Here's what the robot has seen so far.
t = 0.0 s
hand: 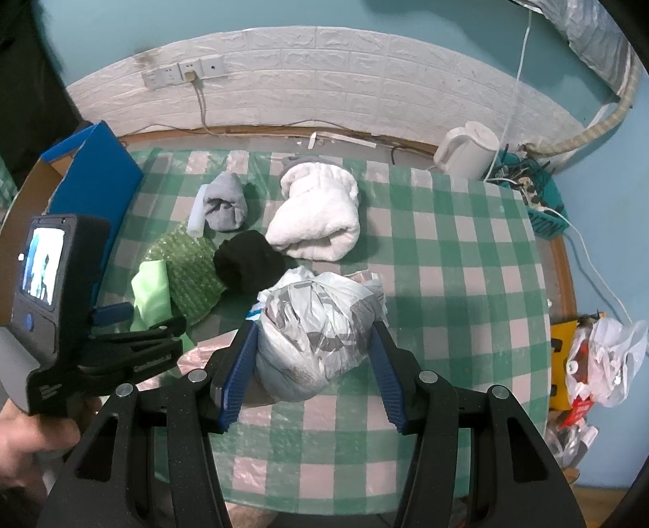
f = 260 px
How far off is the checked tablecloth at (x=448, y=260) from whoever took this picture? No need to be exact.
Roughly 0.28 m
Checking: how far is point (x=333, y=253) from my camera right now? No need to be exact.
Roughly 0.25 m
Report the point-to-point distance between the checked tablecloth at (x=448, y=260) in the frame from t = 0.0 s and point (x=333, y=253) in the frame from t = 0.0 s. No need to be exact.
Roughly 0.14 m
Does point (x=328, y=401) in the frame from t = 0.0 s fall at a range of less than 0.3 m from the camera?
Yep
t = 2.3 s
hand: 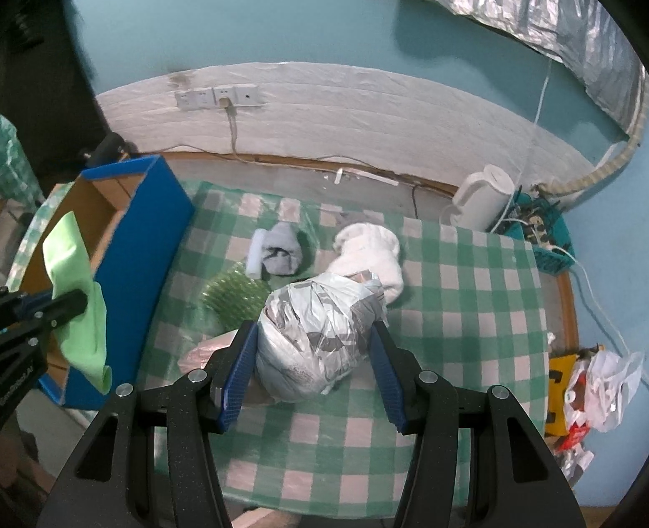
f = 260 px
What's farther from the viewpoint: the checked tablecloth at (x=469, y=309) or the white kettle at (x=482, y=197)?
The white kettle
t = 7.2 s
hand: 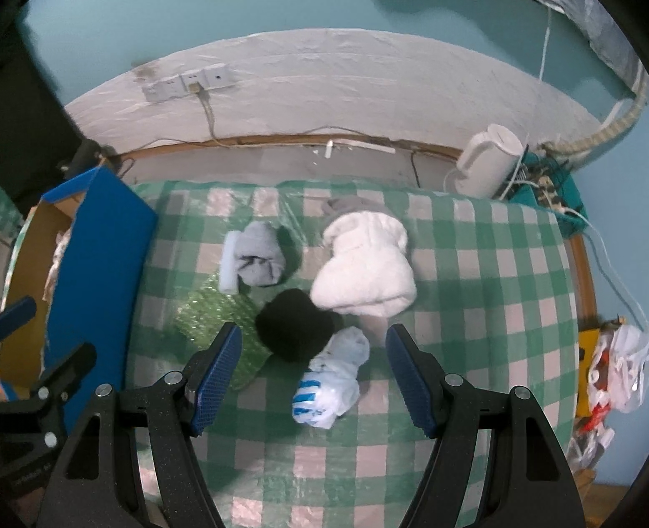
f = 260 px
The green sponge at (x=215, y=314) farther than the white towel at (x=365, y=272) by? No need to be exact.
Roughly 0.04 m
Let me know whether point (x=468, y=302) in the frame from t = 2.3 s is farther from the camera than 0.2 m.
Yep
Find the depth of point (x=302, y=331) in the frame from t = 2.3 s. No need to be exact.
Roughly 0.11 m
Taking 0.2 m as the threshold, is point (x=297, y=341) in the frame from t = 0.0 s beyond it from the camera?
Nope
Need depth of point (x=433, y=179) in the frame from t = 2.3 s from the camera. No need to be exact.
Roughly 0.86 m
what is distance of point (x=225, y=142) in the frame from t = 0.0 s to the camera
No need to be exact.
Roughly 0.81 m
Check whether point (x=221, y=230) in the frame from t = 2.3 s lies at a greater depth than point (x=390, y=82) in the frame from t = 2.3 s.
Nope
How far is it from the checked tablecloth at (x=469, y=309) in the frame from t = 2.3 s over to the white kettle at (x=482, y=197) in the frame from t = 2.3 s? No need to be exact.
Roughly 0.51 m
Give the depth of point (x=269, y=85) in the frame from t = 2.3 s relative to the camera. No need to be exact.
Roughly 0.64 m
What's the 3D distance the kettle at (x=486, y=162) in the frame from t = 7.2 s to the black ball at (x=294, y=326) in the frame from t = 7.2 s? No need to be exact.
Roughly 0.67 m
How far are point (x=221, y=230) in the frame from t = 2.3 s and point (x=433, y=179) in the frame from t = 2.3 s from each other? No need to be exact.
Roughly 0.81 m
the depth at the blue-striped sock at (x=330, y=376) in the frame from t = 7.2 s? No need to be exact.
Roughly 0.19 m
